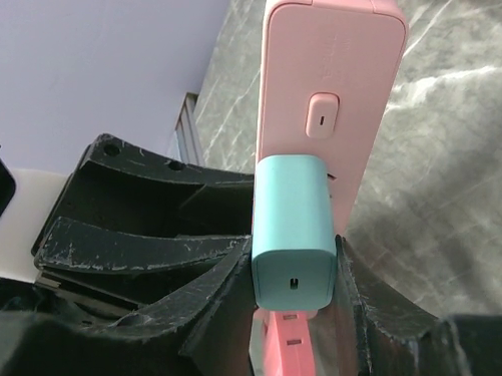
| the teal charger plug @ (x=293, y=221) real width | 26 mm |
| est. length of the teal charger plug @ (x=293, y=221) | 56 mm |
